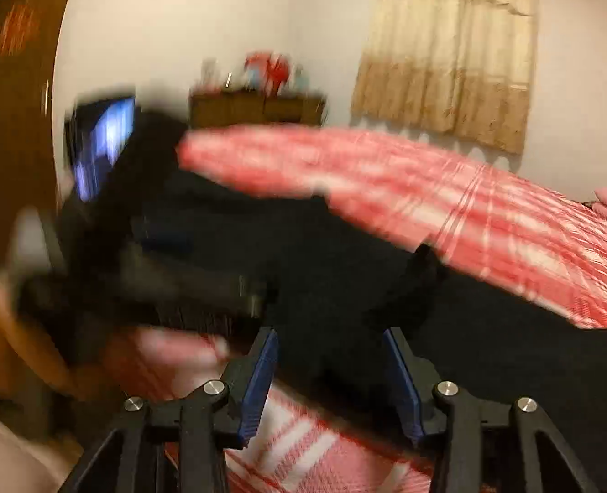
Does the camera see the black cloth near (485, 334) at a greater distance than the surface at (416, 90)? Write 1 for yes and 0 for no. 0
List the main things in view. Gripper jaws, dark cloth, red and white plaid bedding, curtain, wooden cabinet, blurred dark device with a lit screen
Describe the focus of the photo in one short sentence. The photo is blurry, especially the dark device on the left, while the gripper jaws at the bottom are fairly sharp.
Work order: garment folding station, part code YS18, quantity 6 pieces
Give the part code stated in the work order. YS18
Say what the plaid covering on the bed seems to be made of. Woven fabric
